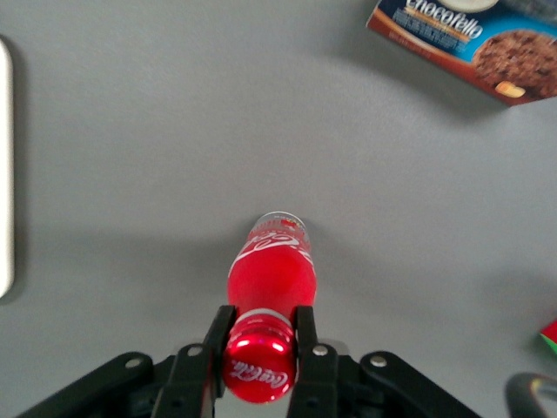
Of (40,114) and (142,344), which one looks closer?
(40,114)

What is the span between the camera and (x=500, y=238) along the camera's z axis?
0.330 metres

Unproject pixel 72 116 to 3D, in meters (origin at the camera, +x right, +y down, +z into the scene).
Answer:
(-0.198, -0.088, 0.314)

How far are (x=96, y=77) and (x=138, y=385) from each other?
0.303m

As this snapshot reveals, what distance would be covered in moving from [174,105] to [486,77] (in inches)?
11.03

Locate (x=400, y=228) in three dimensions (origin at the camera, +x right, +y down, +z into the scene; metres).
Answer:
(0.116, 0.019, 0.329)

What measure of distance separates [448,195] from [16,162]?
41.9cm

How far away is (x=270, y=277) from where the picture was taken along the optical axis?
16.9cm

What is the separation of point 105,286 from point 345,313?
243 millimetres

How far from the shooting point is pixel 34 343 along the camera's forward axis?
344mm

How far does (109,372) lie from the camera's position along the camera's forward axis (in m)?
0.098

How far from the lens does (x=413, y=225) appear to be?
1.078 feet

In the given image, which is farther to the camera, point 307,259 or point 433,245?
point 433,245

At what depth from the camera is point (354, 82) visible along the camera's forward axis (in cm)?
31.1

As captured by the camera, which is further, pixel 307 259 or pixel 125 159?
pixel 125 159

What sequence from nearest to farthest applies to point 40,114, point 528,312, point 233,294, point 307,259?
point 233,294, point 307,259, point 40,114, point 528,312

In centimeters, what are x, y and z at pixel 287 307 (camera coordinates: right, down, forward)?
(0.2, 4.4, 15.1)

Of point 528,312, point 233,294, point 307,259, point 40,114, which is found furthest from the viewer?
point 528,312

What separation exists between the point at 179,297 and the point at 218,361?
236mm

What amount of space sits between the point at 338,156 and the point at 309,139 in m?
0.032

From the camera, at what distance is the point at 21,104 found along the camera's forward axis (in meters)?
0.312

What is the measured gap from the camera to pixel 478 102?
0.314 m

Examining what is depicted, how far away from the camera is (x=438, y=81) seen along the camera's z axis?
31.1 cm
